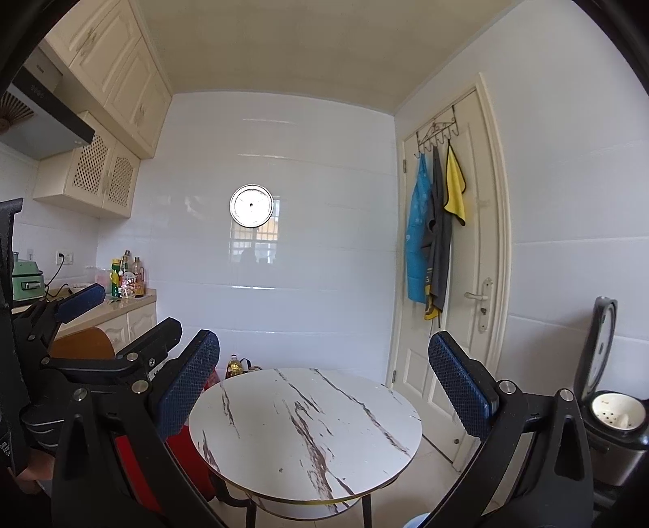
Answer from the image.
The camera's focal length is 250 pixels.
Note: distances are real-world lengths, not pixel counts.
dist the spot at pixel (346, 338) to the spot at pixel (489, 193)	4.2 feet
depth to the spot at pixel (306, 73)	4.4 feet
the spot at pixel (315, 262) depth value	5.3 feet
the spot at pixel (307, 302) depth value	5.3 feet
the spot at pixel (326, 118) depth estimate	5.3 feet
depth offset the spot at pixel (346, 338) relative to the spot at pixel (489, 193)	2.5 feet
